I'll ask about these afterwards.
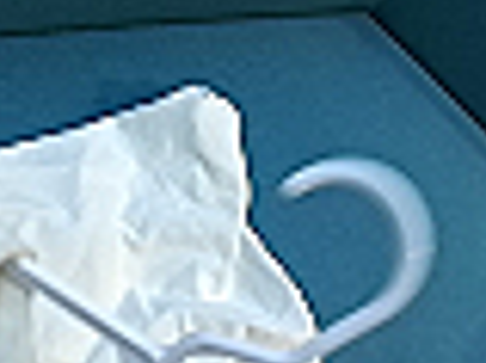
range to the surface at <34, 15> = 50 centimetres
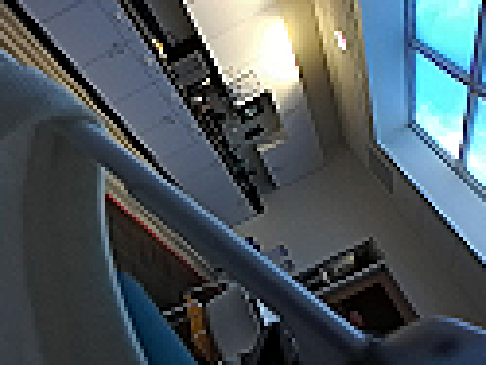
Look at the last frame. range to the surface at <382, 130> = 456 centimetres
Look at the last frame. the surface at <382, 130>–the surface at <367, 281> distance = 201 centimetres
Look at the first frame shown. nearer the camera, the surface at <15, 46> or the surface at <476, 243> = The surface at <15, 46>
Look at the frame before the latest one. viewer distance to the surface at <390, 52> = 82 centimetres
